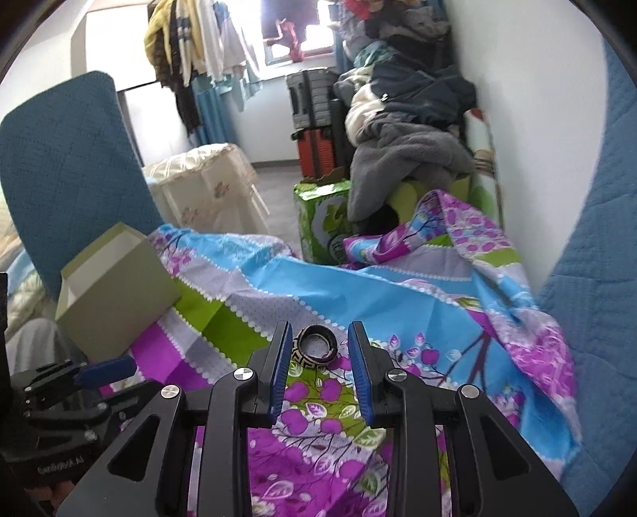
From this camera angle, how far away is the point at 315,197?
702mm

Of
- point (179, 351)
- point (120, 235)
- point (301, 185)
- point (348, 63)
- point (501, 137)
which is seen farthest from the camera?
point (348, 63)

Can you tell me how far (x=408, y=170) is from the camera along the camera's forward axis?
0.444m

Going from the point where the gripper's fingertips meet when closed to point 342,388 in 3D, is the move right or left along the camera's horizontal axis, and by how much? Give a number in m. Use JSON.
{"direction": "right", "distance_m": 0.024}

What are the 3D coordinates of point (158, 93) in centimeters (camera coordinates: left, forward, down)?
(148.8, 150.3, -162.2)

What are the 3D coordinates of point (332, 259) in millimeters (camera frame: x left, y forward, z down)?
(-55, 850, -22)

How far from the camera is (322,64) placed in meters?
1.433

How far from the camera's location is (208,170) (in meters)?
0.671

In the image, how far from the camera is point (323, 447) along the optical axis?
16.3 cm

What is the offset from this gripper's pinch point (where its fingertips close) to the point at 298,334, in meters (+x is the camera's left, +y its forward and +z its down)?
(0.019, 0.116, 0.035)

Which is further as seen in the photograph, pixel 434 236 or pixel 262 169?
pixel 262 169

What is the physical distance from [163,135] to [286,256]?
232.3 cm

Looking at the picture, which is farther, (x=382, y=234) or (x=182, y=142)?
(x=182, y=142)

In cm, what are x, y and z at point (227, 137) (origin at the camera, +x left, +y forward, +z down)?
(89.4, 211.2, -129.2)

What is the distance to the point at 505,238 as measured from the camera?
0.318 m

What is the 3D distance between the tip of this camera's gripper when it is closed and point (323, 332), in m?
0.123

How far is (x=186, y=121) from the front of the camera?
1355mm

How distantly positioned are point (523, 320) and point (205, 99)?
2.604m

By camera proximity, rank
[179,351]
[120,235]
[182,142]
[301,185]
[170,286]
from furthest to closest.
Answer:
1. [182,142]
2. [301,185]
3. [120,235]
4. [170,286]
5. [179,351]

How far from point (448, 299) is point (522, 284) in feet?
0.342

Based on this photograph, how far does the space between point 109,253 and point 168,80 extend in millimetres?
1329

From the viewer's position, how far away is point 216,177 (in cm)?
70.6

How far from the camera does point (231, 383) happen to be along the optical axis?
0.233 feet

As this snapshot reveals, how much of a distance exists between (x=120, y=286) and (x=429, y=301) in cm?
36.9

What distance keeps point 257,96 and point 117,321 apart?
2323mm

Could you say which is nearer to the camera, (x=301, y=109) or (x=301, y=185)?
(x=301, y=185)

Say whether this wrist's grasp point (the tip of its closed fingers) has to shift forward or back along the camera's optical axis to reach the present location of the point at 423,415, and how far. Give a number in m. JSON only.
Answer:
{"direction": "back", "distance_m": 0.073}
